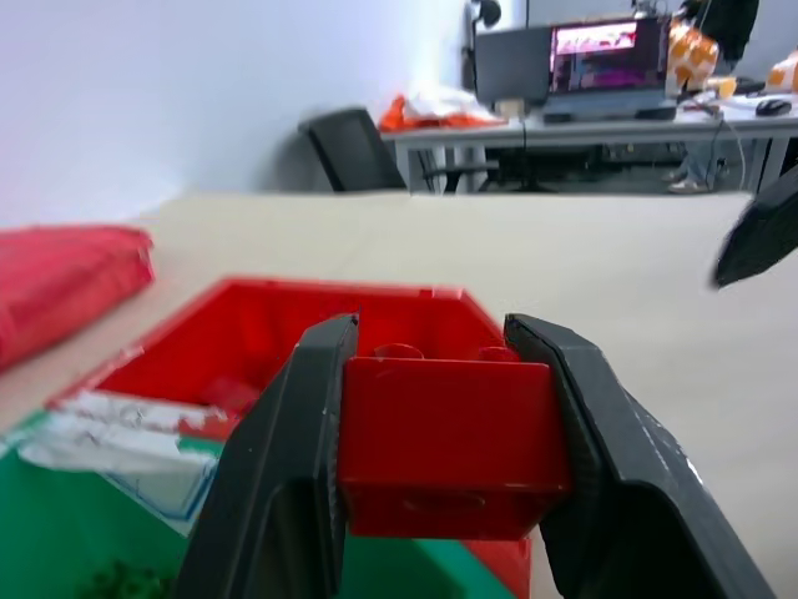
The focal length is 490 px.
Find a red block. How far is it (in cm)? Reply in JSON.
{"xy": [448, 441], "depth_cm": 6.9}
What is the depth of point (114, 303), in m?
0.435
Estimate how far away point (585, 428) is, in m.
0.064
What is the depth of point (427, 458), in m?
0.068
